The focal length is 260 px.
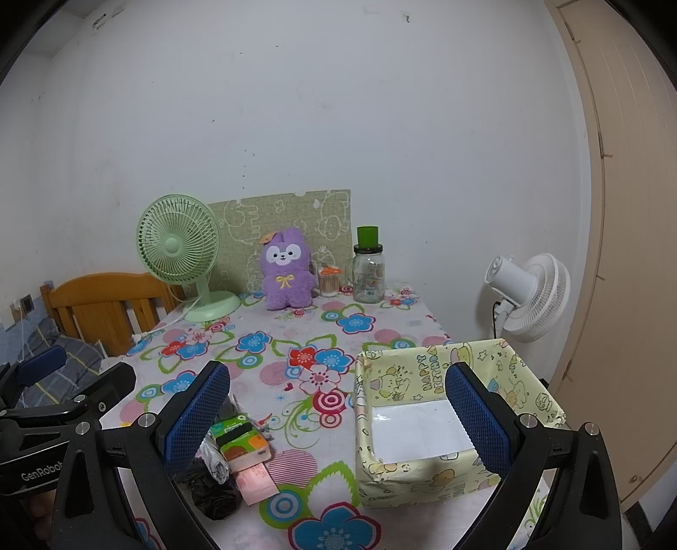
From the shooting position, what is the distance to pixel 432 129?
662mm

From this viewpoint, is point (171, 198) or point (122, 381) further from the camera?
point (171, 198)

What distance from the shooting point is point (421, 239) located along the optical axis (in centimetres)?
76.5

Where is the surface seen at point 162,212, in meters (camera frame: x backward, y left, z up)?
(-0.479, 0.391, 0.146)

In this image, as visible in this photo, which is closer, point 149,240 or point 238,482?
point 238,482

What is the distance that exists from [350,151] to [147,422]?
0.743m

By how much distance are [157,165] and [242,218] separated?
354mm

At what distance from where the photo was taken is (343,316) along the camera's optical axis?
0.597 meters

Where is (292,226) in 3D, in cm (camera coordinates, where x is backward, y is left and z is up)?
(-73.8, 13.1, 14.0)

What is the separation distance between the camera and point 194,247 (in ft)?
1.701

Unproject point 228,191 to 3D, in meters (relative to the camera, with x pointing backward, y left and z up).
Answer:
(-0.689, 0.317, 0.246)

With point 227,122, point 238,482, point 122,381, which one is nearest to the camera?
point 122,381

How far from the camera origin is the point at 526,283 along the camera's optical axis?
0.625 meters

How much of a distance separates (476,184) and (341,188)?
430mm

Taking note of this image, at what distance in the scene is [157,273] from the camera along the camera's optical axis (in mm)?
527

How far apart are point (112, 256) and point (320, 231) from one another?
0.771m

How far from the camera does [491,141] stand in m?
0.671

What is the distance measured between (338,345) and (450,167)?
24.15 inches

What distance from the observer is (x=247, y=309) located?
2.182 ft

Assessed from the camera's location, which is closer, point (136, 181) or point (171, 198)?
point (171, 198)

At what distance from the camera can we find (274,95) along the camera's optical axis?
0.609 meters

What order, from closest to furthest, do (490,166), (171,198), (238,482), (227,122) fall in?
(238,482) < (171,198) < (227,122) < (490,166)

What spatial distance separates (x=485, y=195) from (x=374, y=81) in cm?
49.2
